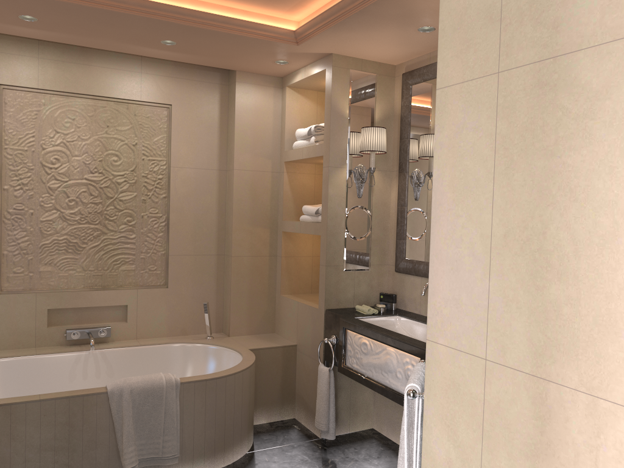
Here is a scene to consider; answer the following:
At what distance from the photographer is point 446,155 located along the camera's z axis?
132cm

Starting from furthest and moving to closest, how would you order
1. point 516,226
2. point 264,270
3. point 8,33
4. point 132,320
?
point 264,270, point 132,320, point 8,33, point 516,226

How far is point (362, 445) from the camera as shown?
11.4ft

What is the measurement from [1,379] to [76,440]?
93 centimetres

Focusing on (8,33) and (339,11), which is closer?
(339,11)

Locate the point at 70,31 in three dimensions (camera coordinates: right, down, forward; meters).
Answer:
(-1.42, -1.19, 3.18)

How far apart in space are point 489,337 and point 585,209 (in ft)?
1.18

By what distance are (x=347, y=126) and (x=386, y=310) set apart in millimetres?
1215

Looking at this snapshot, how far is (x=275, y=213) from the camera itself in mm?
4139

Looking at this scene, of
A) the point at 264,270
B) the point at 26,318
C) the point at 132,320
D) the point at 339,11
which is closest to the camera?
the point at 339,11

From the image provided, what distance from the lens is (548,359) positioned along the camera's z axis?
1.06 meters

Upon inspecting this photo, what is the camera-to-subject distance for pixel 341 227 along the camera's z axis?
3.54 m

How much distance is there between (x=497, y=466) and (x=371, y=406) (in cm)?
264

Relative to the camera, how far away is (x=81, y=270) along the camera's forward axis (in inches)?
145

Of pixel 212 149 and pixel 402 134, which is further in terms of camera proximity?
pixel 212 149

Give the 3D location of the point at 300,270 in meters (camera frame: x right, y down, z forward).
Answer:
(-0.09, 0.29, 4.18)

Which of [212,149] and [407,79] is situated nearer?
[407,79]

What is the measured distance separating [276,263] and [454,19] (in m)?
3.02

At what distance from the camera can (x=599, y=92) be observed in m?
0.97

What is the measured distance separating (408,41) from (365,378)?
6.41ft

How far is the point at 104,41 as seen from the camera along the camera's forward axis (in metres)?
3.35

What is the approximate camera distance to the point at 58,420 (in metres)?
2.66

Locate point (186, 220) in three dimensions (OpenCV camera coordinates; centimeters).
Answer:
(-92, -10, 397)
